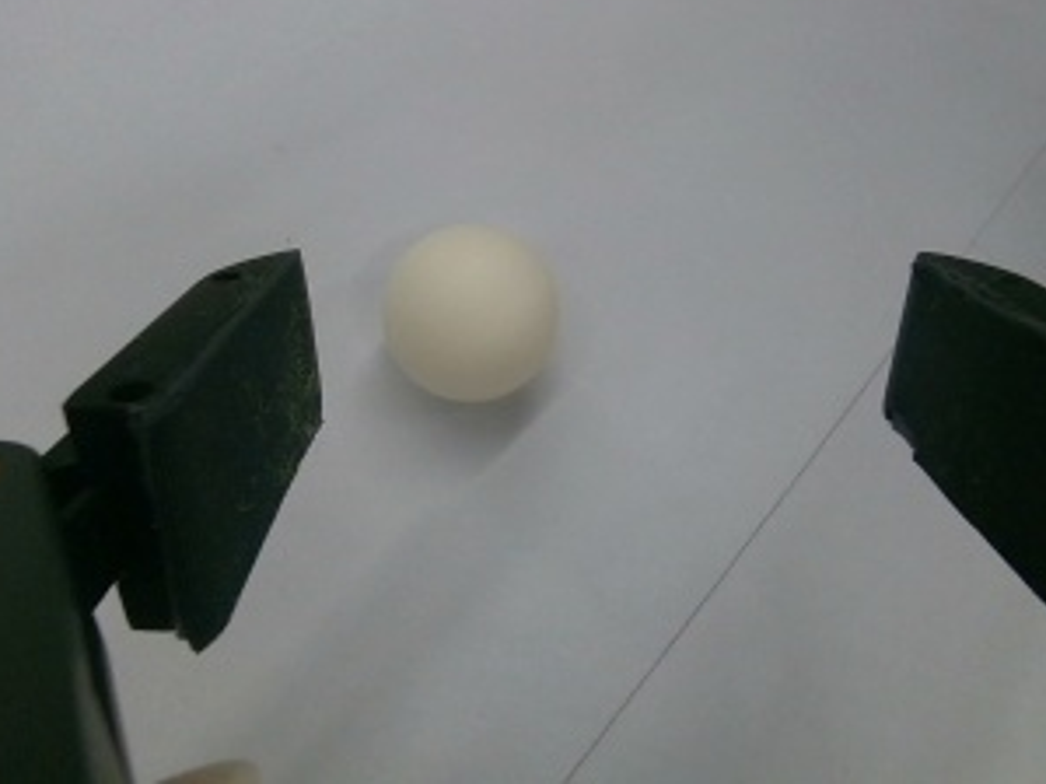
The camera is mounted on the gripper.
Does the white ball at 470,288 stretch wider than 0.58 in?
Yes
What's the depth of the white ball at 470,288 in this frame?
0.159 m
